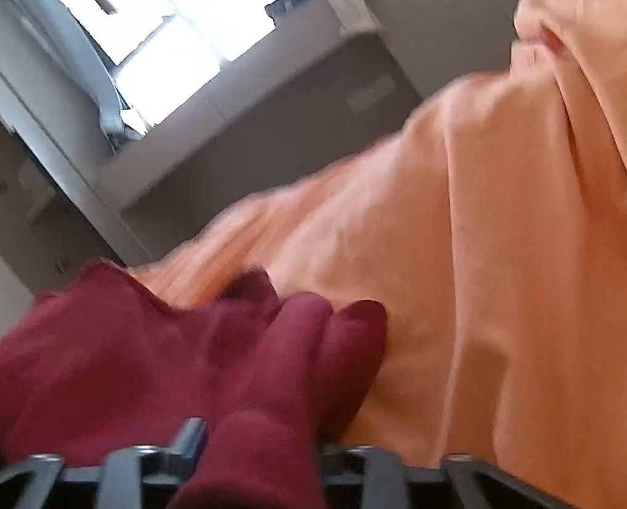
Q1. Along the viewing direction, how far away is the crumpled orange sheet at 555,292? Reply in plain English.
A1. Its depth is about 0.6 feet.

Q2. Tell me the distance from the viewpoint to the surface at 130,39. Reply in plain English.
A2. Its depth is about 7.5 feet.

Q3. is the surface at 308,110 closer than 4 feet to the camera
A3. no

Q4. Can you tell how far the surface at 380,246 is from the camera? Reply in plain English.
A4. Roughly 0.9 feet from the viewpoint.

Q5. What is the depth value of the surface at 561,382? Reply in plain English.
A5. That's 0.5 feet.

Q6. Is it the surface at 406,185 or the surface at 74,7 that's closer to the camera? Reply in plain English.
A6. The surface at 406,185 is closest.

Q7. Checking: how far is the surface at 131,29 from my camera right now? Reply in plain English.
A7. Looks like 7.4 feet.

